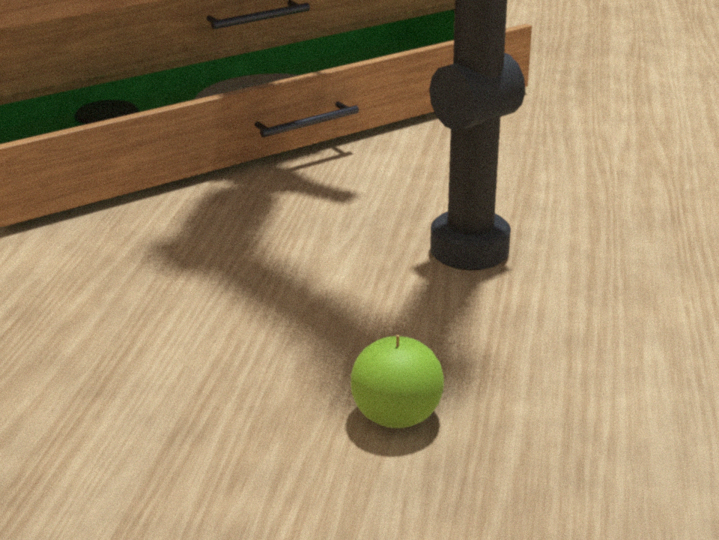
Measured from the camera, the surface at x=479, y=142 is 1082 mm away.
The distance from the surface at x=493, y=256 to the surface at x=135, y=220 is 421 mm.
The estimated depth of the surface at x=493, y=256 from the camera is 1132 mm.
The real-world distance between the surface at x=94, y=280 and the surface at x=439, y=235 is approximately 368 mm.
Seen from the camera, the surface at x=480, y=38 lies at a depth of 1029 mm.
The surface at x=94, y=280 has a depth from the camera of 1127 mm.
